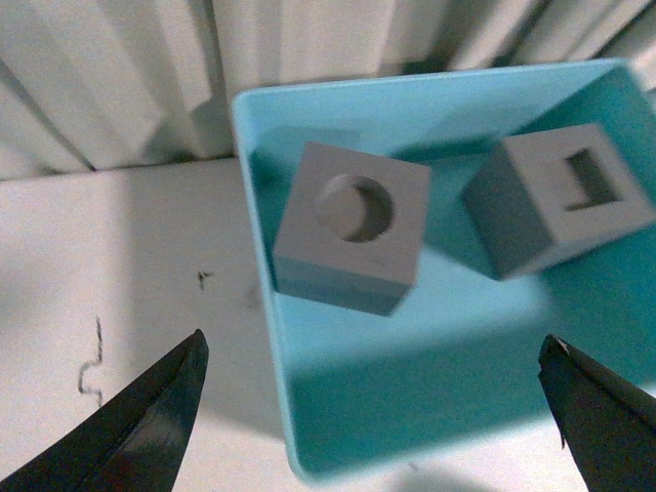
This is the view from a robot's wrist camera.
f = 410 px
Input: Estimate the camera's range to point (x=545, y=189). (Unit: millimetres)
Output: Depth: 285 millimetres.
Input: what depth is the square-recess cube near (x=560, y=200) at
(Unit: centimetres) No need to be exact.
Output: Maybe 28 centimetres.
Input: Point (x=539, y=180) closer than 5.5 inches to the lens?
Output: nope
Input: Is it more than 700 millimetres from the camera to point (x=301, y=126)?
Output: nope
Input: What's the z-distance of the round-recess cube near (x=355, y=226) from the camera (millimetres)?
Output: 264 millimetres.
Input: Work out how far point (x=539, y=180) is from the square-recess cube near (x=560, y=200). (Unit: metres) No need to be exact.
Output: 0.02 metres or so.
